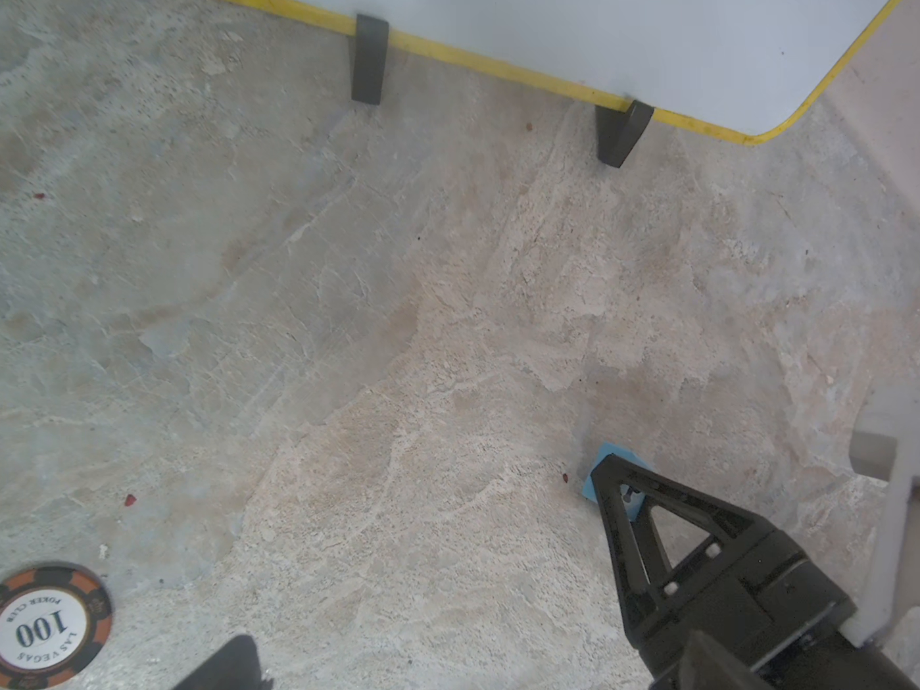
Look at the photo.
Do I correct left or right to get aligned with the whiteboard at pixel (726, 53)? Right!
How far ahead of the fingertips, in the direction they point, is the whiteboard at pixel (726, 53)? About 0.212 meters.
